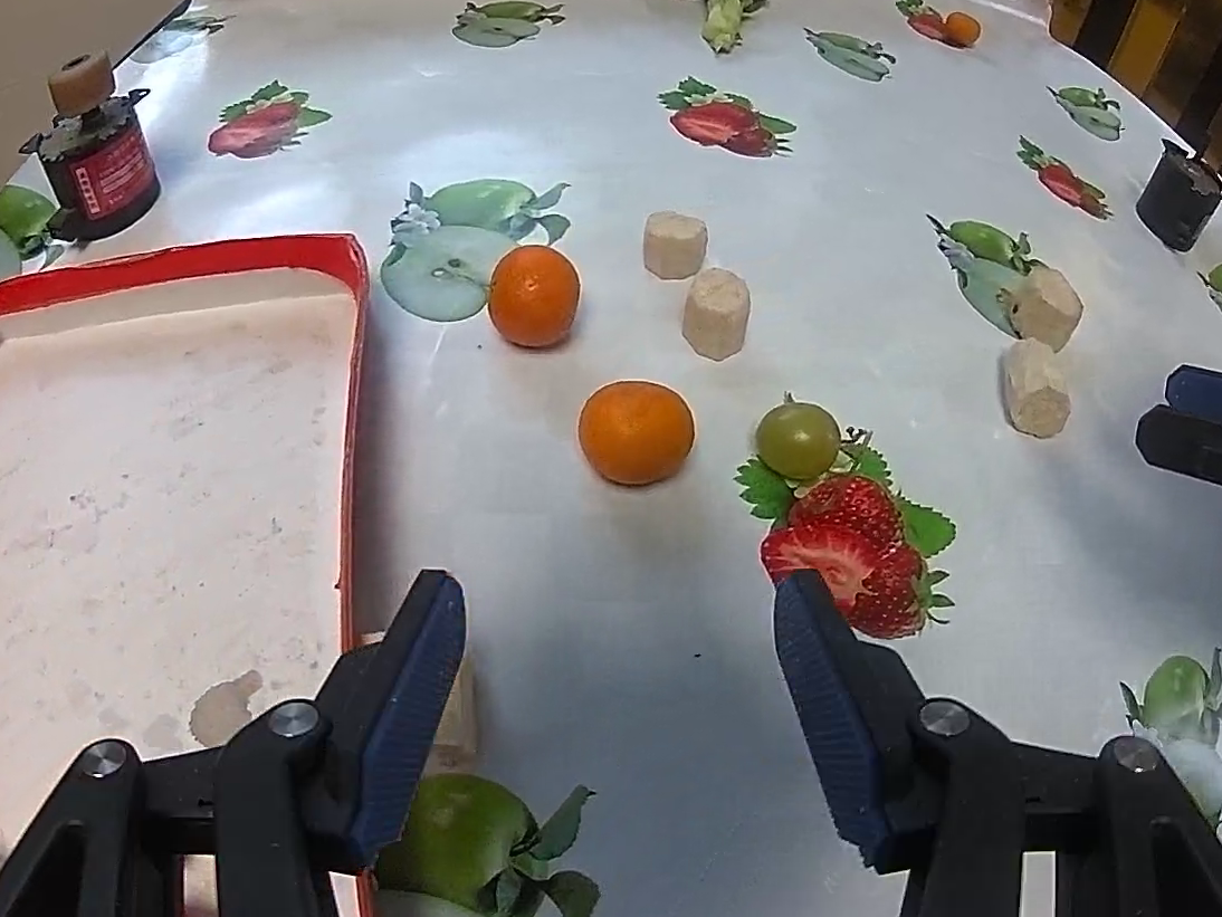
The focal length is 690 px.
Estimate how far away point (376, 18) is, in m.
0.435
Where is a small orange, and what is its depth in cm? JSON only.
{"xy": [637, 428], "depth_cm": 20.5}
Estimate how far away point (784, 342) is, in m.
0.270
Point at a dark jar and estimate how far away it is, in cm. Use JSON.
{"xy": [96, 161], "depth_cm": 24.5}
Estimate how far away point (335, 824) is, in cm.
6.3
